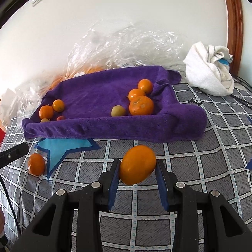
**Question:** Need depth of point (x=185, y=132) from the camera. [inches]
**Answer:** Around 6.0 inches.

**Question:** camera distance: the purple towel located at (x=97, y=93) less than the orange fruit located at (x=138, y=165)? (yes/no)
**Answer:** no

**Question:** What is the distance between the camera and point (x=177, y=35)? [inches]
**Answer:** Close to 10.8 inches.

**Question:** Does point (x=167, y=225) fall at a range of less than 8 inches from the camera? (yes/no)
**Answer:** yes

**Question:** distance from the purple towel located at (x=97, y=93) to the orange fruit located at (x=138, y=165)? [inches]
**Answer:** roughly 9.7 inches

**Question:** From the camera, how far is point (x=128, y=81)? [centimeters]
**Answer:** Depth: 30.7 centimeters.

